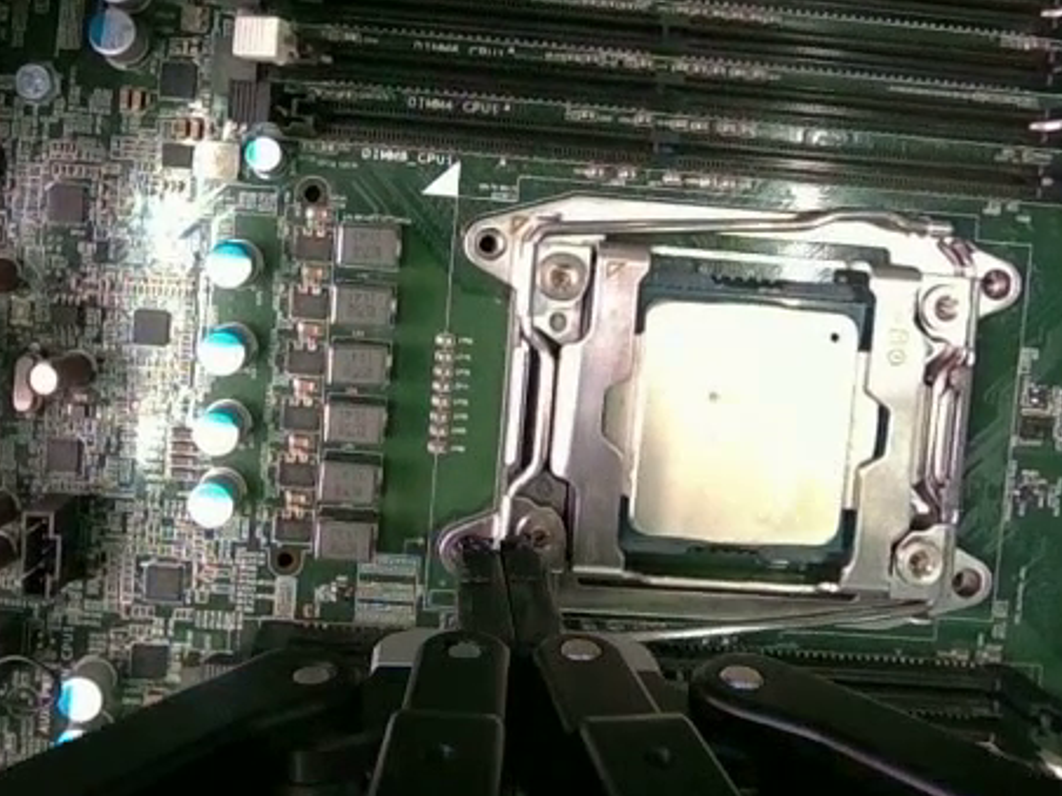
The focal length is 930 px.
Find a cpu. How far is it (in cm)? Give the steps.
Position in the image: (745, 426)
Edge pixels: (731, 544), (748, 303)
Size in pixels = sqrt((748 - 731)**2 + (544 - 303)**2) = 242 px
True size ~ 4.3 cm
Depth = focal length * true size / size in pixels = 930 * 4.3 / 242 = 16.5 cm
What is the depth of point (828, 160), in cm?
17.0
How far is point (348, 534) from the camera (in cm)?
16.5
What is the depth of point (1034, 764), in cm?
16.4
